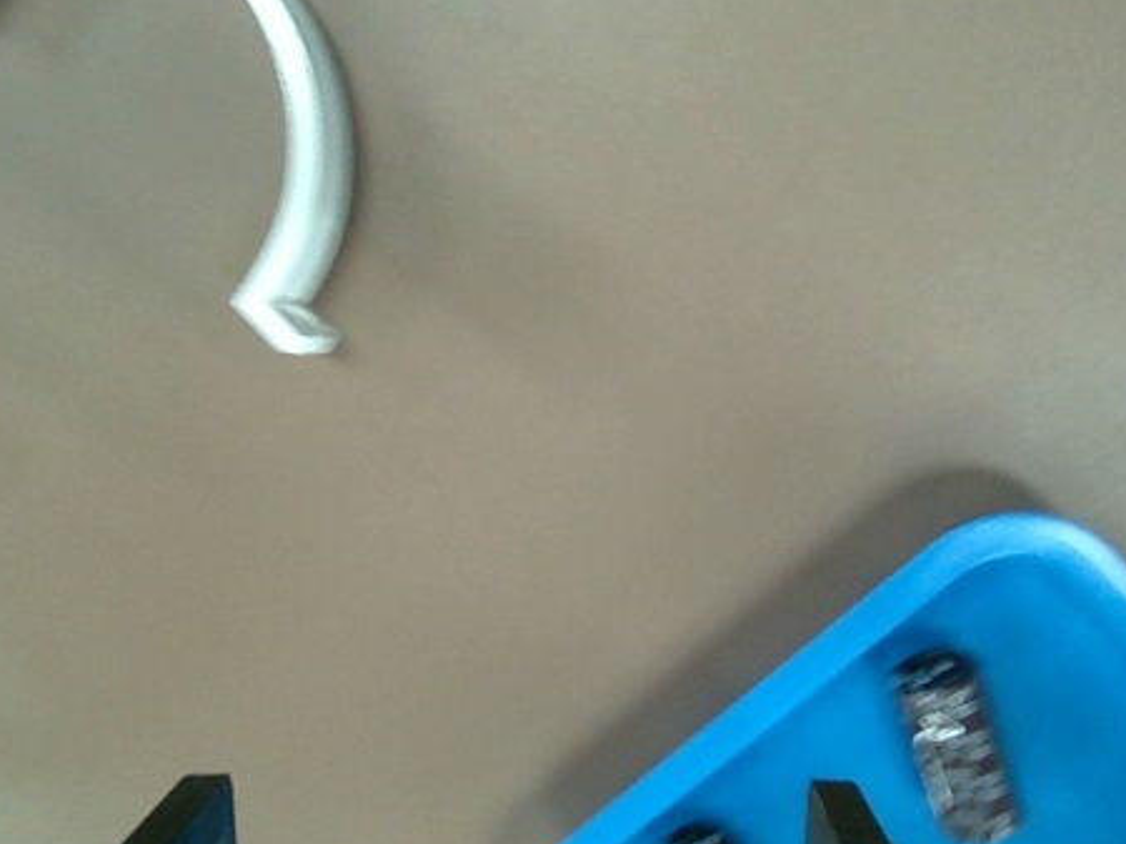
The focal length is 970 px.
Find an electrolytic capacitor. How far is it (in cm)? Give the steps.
Pixel: (959, 760)
Endpoints: (926, 652), (986, 843)
Apparent span = √((986 − 926)² + (843 − 652)²) = 200 px
True span ≈ 6.5 cm
Distance = focal length × true span ÷ apparent span = 970 × 6.5 ÷ 200 = 31.5 cm
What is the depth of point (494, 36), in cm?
31.5
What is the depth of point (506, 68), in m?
0.317
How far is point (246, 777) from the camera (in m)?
0.411
